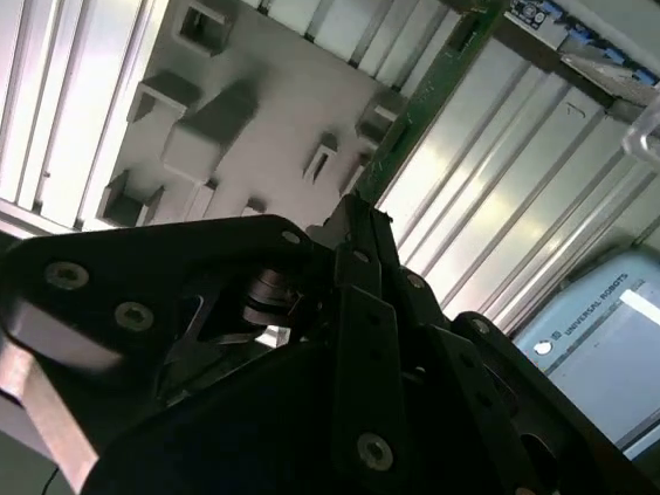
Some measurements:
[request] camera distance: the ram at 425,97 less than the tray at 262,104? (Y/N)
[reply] Y.
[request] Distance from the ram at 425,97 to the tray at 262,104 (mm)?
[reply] Just about 231 millimetres.
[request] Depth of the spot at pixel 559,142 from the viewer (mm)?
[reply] 395 millimetres or so.
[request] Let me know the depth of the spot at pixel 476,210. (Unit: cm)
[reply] Roughly 42.8 centimetres from the viewpoint.
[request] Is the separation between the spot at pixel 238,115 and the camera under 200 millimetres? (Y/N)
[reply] N.
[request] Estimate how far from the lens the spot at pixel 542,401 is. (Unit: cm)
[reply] The camera is 10.2 centimetres from the spot at pixel 542,401.
